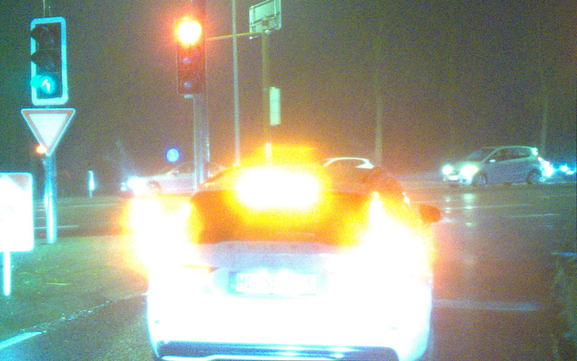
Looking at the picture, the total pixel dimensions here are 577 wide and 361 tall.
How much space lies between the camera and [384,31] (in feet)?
166

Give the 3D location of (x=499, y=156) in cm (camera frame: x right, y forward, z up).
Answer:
(799, 3861, 74)

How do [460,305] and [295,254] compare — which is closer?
[295,254]

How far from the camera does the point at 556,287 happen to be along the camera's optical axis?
11.8 metres

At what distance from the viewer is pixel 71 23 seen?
1580 cm

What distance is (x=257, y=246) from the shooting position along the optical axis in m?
6.06

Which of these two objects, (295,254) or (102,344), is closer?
(295,254)

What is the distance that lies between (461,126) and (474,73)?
373 cm

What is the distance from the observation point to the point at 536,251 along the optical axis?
51.3ft

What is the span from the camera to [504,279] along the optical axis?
12466 millimetres

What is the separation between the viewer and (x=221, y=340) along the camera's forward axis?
19.6 feet

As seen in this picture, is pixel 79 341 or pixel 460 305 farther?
pixel 460 305

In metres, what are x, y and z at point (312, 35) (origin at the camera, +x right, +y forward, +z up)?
(1.61, 64.46, 8.76)

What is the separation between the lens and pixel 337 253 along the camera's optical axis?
5.94m

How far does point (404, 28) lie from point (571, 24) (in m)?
9.89

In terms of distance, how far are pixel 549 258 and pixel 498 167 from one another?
78.9 ft

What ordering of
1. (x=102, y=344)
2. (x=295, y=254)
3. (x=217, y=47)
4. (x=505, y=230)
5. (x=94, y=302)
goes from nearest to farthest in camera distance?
(x=295, y=254) < (x=102, y=344) < (x=94, y=302) < (x=505, y=230) < (x=217, y=47)

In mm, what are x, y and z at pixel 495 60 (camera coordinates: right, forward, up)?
(13168, 65029, 7296)

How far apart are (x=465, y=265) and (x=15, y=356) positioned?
24.9 ft

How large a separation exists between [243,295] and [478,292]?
6002 millimetres

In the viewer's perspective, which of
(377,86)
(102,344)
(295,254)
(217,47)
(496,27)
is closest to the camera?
(295,254)

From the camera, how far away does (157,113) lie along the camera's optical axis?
59.8 metres

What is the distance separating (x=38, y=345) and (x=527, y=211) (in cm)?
1770
